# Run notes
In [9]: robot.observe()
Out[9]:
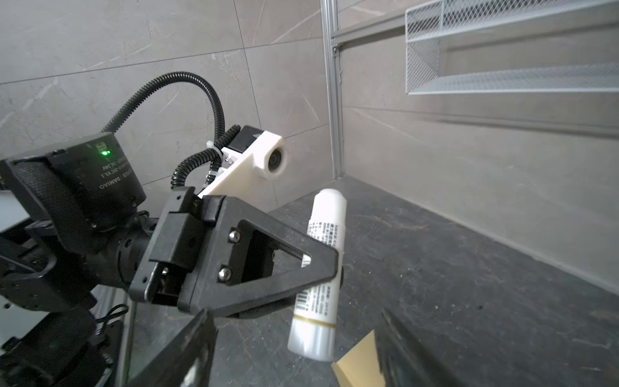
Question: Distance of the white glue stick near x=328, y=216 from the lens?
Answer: 14 cm

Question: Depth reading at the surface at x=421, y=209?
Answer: 58 cm

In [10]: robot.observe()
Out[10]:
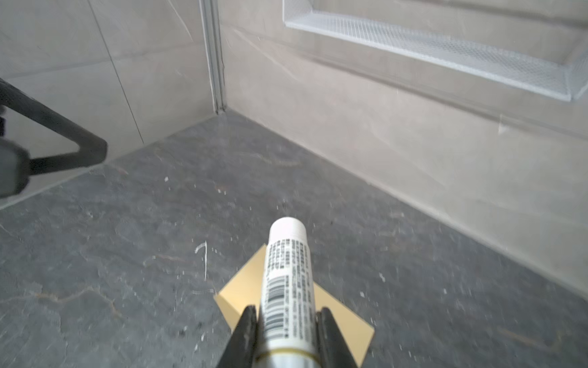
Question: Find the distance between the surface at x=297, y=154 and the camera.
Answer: 64 cm

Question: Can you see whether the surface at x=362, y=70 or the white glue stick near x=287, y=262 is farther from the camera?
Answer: the surface at x=362, y=70

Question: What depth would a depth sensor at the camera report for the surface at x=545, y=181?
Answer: 41 cm

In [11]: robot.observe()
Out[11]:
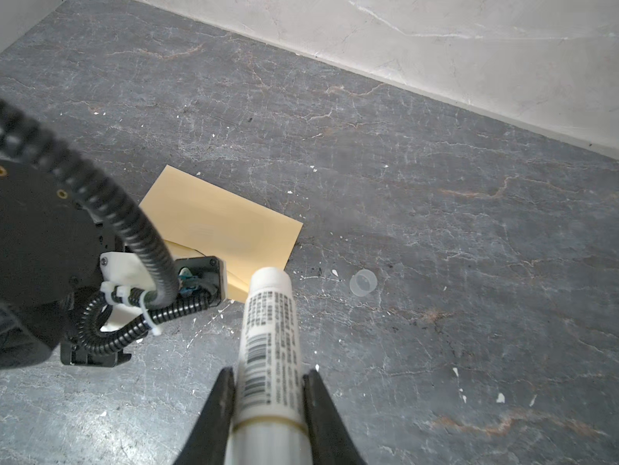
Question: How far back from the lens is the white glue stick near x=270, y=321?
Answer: 10 cm

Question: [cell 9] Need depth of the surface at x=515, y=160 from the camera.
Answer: 41 cm

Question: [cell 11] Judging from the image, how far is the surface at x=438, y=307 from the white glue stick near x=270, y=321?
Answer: 30 cm

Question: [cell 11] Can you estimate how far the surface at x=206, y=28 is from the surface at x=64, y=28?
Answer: 29 cm

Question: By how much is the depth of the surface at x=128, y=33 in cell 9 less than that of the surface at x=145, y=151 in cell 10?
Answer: 11 cm

